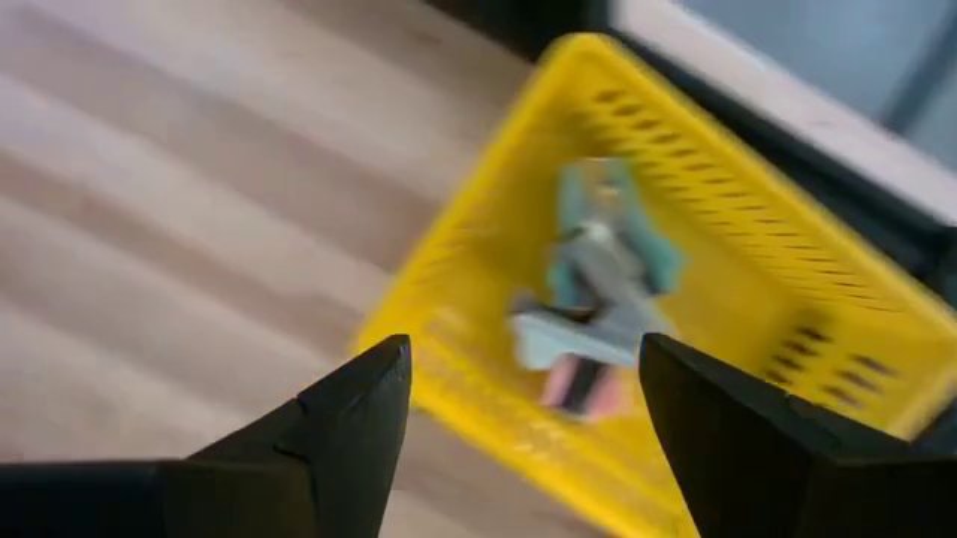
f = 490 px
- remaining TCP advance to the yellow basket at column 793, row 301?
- 7.8 cm
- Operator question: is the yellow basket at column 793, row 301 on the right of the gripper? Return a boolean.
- true
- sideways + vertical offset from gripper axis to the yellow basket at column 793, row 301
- 11.0 cm right, 2.3 cm down
